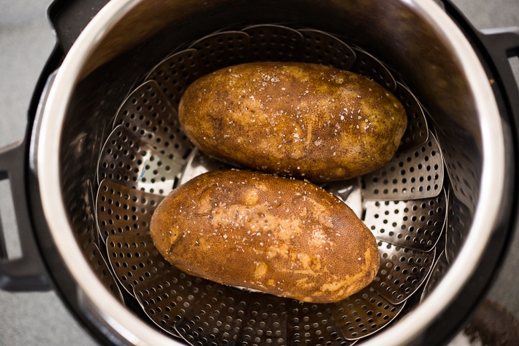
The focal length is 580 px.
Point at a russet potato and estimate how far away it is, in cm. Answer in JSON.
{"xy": [266, 235], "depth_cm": 31.9}
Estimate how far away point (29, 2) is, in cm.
45.4
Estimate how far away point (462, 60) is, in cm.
29.1
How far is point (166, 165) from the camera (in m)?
0.388
